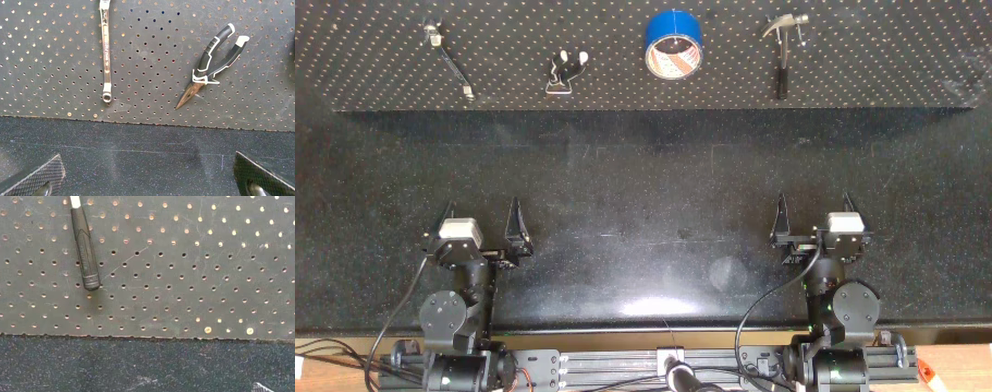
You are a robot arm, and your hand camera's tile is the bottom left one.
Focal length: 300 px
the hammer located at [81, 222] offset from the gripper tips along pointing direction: 23.4cm
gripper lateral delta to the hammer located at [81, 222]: Left 3.5cm
